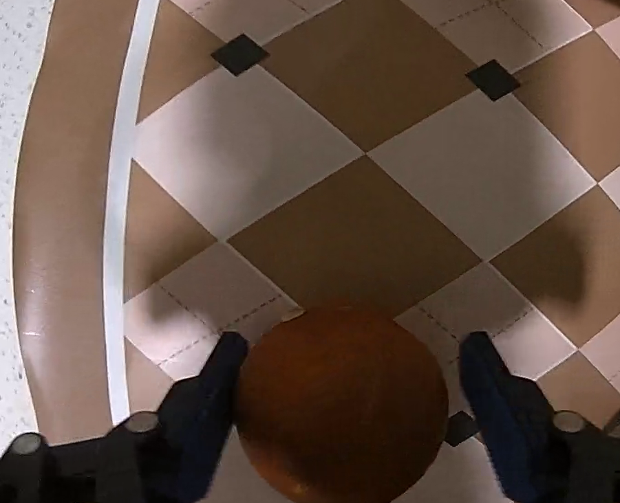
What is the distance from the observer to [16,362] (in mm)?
140

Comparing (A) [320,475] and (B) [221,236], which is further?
(B) [221,236]

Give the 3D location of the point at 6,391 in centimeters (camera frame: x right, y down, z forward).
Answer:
(-13.4, 6.2, 14.2)

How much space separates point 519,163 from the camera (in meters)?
0.122

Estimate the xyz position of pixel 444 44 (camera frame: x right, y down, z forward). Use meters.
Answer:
(0.042, -0.067, 0.120)

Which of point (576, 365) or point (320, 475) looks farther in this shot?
point (576, 365)

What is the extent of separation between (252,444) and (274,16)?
12.6 cm

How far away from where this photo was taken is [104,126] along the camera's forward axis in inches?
5.06

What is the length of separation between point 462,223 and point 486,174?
0.058 ft

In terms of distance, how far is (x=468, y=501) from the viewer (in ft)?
0.442

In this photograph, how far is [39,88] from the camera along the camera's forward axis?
0.129m

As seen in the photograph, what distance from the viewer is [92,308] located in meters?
0.135

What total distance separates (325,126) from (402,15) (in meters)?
0.046

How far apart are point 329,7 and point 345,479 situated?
137 millimetres

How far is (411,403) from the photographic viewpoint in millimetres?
90

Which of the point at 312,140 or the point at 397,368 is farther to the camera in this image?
the point at 312,140

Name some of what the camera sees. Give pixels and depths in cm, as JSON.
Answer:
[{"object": "brown-and-cream diamond-checked vinyl mat", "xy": [349, 147], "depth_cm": 12.5}]

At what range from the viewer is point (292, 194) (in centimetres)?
12.7
